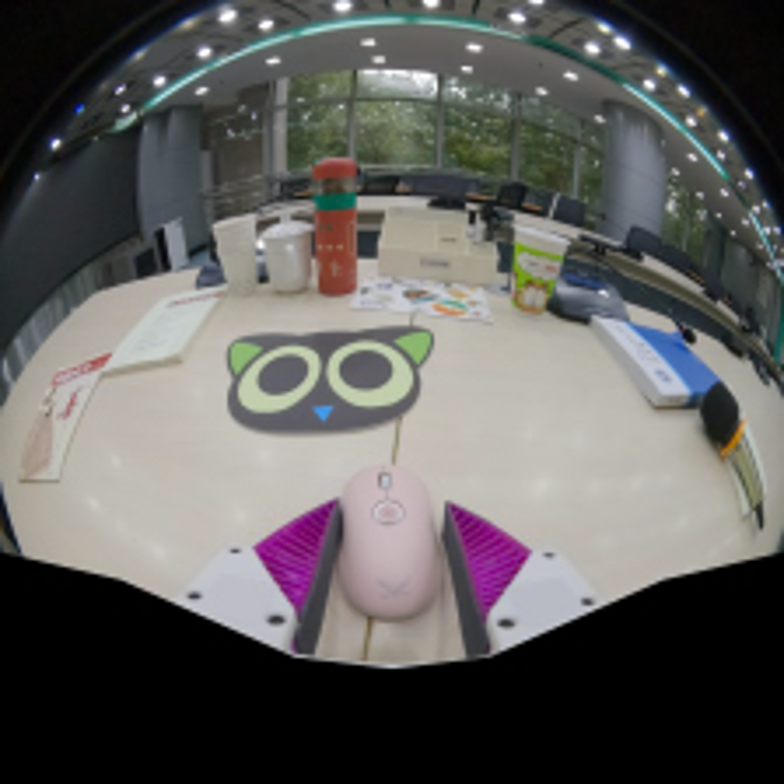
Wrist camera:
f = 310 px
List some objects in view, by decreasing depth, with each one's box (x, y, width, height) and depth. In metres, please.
white cardboard box: [378, 206, 119, 81], 0.538 m
colorful sticker sheet: [350, 276, 144, 46], 0.464 m
white paper cup: [262, 220, 53, 74], 0.408 m
white paper cup: [214, 214, 45, 84], 0.404 m
white paper booklet: [105, 287, 119, 87], 0.374 m
red bottle: [312, 158, 45, 136], 0.353 m
cat face mouse pad: [228, 326, 206, 108], 0.299 m

